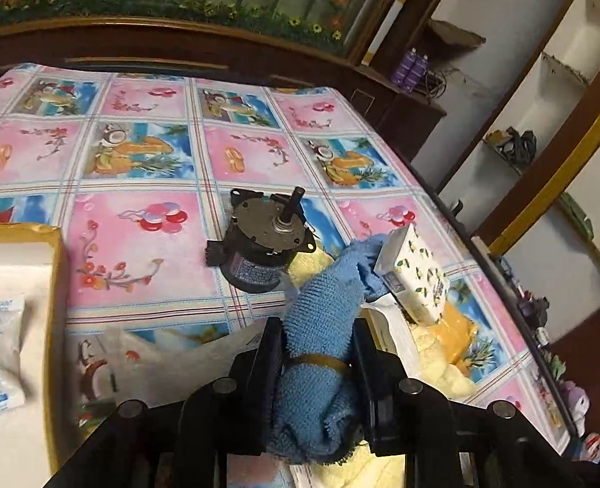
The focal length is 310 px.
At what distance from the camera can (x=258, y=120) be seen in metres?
0.471

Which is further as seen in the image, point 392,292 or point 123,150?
point 123,150

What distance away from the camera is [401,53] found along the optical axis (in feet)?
4.260

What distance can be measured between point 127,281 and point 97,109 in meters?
0.294

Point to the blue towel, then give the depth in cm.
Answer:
(319, 328), 10.4 cm

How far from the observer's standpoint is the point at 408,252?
0.753ft

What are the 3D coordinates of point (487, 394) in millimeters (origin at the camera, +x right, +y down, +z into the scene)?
(198, 160, 262)

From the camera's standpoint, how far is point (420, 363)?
209 millimetres

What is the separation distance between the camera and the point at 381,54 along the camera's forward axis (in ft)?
4.539

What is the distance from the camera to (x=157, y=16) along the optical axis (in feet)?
2.801

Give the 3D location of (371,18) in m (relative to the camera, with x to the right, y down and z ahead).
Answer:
(0.310, -1.039, 1.136)

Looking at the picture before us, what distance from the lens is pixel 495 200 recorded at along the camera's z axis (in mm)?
1265

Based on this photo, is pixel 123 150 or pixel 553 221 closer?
pixel 123 150

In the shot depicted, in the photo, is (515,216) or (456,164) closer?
(515,216)

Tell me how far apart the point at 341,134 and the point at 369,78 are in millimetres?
1034

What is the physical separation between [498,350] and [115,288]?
0.399 meters

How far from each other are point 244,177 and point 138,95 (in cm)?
24.8

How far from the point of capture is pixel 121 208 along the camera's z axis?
0.255 m
